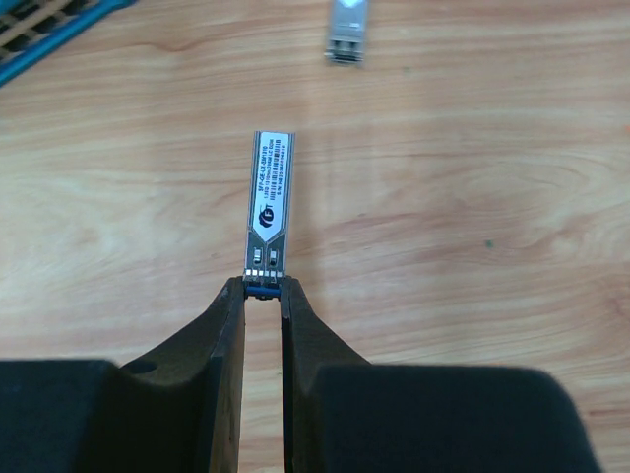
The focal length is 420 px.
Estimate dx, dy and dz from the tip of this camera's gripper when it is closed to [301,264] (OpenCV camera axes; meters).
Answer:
(0.011, -0.006, 0.036)

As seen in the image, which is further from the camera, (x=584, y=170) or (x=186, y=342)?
(x=584, y=170)

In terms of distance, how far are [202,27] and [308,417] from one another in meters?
0.177

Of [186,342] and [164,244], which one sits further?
[164,244]

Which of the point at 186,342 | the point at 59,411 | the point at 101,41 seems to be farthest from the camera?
the point at 101,41

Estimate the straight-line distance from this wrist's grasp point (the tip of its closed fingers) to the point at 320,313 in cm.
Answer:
4.6

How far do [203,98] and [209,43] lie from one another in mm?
23

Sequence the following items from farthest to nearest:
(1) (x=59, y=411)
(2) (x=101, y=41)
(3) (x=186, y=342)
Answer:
(2) (x=101, y=41)
(3) (x=186, y=342)
(1) (x=59, y=411)

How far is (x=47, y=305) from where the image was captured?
0.182 m

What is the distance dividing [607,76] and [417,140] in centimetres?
8.3

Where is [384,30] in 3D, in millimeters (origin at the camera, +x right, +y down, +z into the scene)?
(29, -87, 179)

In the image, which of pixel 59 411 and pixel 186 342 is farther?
pixel 186 342

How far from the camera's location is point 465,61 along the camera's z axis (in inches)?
7.15

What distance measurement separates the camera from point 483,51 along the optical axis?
0.182 metres

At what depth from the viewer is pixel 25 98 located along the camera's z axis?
0.574 feet

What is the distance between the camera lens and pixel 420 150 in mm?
183

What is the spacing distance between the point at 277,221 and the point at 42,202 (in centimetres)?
11.9

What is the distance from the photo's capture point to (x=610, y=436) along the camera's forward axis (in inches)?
7.67

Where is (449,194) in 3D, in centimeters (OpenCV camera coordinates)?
(5.7, -1.8, 18.5)

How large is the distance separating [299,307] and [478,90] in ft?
0.424

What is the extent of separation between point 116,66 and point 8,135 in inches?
2.27

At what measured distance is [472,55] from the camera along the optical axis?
18.1cm

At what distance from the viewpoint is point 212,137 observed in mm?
180

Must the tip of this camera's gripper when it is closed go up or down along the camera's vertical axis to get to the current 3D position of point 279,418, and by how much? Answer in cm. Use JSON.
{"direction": "down", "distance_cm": 6.3}

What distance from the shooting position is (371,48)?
0.589 feet

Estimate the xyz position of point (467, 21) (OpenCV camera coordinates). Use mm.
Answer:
(63, -90, 180)

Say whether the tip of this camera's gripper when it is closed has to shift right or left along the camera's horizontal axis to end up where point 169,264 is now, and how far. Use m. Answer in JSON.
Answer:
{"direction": "left", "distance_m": 0.047}
